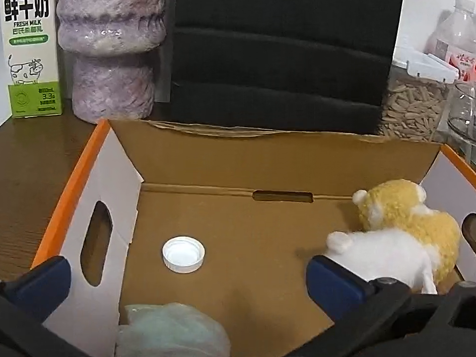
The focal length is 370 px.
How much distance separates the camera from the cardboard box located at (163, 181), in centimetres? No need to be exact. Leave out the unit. 34
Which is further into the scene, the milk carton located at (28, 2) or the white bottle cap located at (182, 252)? milk carton
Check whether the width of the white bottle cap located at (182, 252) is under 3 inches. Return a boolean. true
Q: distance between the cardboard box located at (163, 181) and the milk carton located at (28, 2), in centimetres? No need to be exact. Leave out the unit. 28
